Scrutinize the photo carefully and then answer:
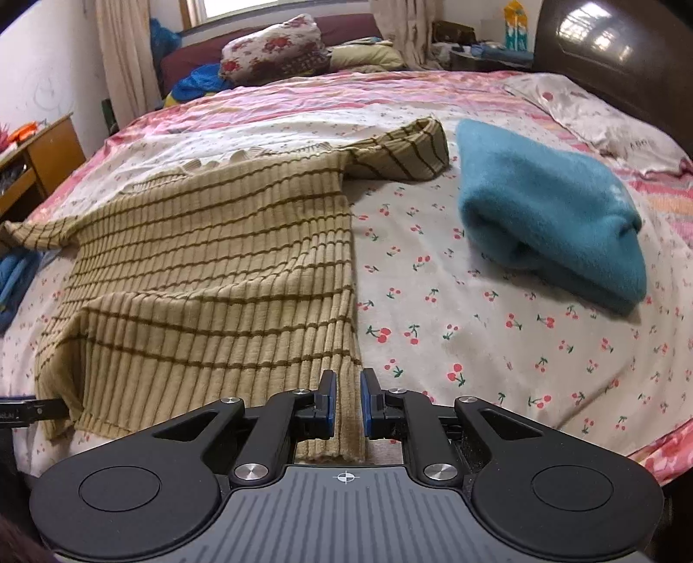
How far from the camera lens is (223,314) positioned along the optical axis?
247 mm

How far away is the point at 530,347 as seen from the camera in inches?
8.95

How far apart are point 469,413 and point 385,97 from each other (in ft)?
2.79

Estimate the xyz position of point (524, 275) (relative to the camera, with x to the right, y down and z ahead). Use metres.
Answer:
(0.170, -0.022, 0.276)

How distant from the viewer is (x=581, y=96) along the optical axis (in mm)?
655

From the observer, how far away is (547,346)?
22.7 centimetres

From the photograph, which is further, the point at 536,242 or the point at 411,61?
the point at 411,61

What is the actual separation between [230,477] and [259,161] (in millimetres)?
364

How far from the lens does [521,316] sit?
246 mm

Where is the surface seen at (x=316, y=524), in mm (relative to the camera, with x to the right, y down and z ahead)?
(-5, 37, 43)

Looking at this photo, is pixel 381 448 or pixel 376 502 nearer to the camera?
pixel 376 502

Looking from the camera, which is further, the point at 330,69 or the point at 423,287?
the point at 330,69

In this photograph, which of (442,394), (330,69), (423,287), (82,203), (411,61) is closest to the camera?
(442,394)

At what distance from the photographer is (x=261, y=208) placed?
331mm

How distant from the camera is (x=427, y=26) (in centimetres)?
155.4

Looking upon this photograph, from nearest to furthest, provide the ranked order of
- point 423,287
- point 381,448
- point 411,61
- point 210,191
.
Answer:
1. point 381,448
2. point 423,287
3. point 210,191
4. point 411,61

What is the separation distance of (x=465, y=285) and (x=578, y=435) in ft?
0.53

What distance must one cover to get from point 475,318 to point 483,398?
2.54 inches

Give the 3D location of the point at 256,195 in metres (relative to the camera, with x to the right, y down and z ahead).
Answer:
(-0.102, -0.117, 0.342)

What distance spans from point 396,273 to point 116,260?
0.33 metres

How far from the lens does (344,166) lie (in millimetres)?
332

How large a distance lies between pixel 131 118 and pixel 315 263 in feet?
8.34

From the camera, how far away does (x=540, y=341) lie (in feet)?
0.75
